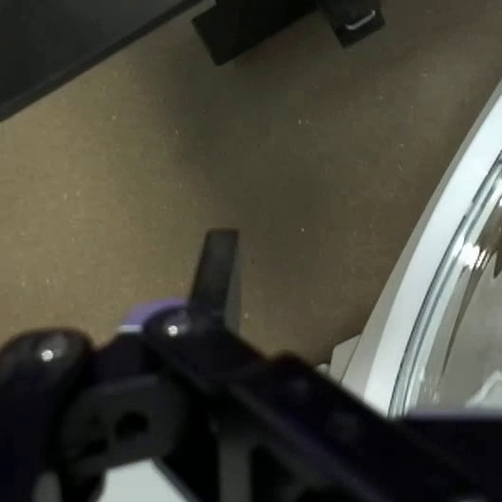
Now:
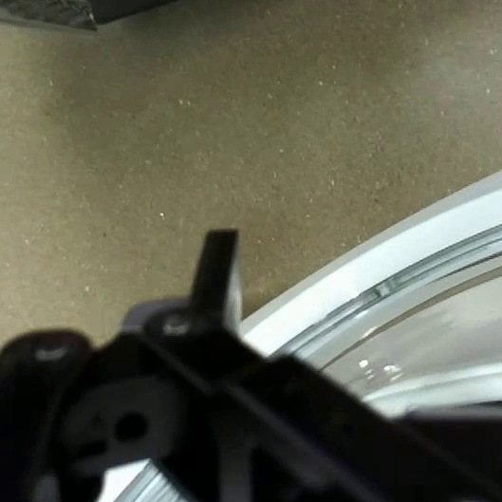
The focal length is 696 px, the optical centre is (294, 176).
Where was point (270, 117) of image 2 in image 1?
[385, 116]
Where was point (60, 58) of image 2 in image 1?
[181, 107]
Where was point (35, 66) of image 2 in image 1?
[159, 120]
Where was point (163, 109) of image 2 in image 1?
[285, 132]
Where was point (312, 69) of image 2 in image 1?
[415, 64]
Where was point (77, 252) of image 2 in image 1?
hidden
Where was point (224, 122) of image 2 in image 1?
[343, 131]
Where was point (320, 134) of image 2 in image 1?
[434, 121]
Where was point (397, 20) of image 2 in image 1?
[483, 2]
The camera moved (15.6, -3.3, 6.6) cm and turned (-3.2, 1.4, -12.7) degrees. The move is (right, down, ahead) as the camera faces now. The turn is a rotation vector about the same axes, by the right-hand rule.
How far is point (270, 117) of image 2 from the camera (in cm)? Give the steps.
Match in image 1: (385, 116)
Lens distortion: small
Without the rotation = (385, 116) rotated by (3.2, -1.4, 12.7) degrees = (384, 97)
Disparity in x = 384 - 270 = 114 px
Pixels from centre = 384 - 294 = 90 px
Depth = (focal length * move right - pixels from centre * move ahead) / disparity = (696 * 15.6 - 90 * 6.6) / 114 = (10857.6 - 594) / 114 = 10263.6 / 114 = 90.0 cm
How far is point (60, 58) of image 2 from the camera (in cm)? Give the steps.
Match in image 1: (181, 107)
Lens distortion: small
Without the rotation = (181, 107) rotated by (3.2, -1.4, 12.7) degrees = (185, 42)
Disparity in x = 185 - 60 = 125 px
Pixels from centre = 185 - 294 = -109 px
Depth = (focal length * move right - pixels from centre * move ahead) / disparity = (696 * 15.6 - (-109) * 6.6) / 125 = (10857.6 - (-719.4)) / 125 = 11577 / 125 = 92.6 cm
